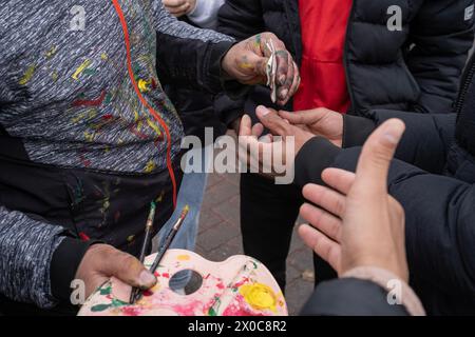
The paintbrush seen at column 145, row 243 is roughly 8 mm across.
